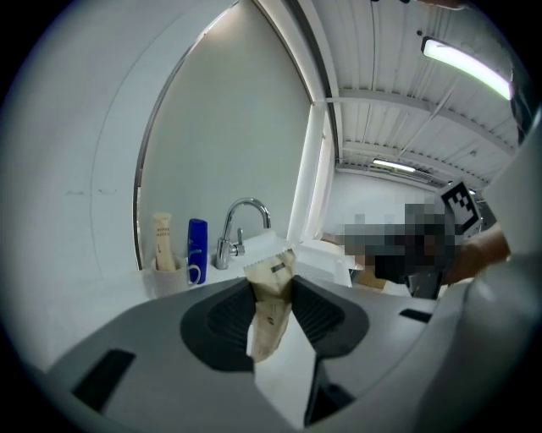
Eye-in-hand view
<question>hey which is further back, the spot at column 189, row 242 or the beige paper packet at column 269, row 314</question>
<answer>spot at column 189, row 242</answer>
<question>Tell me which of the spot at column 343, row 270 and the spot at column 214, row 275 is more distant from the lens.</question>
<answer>spot at column 343, row 270</answer>
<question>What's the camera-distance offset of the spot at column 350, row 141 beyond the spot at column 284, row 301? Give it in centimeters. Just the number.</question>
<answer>251.2</answer>
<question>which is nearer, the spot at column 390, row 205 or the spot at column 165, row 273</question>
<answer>spot at column 165, row 273</answer>
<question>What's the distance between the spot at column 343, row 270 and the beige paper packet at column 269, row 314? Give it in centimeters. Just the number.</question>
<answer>56.9</answer>
